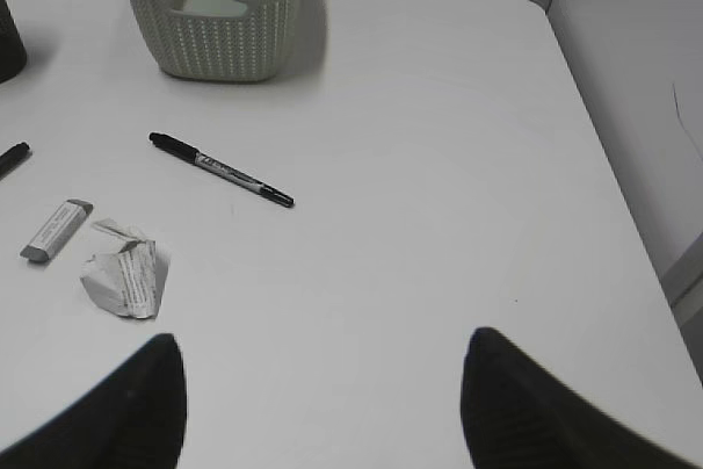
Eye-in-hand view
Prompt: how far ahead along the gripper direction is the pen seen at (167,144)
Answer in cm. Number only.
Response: 37.3

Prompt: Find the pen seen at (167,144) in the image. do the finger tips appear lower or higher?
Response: lower

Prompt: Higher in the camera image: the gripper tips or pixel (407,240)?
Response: pixel (407,240)

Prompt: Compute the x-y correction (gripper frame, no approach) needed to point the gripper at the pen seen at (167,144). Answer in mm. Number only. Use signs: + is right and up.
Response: -126, -38

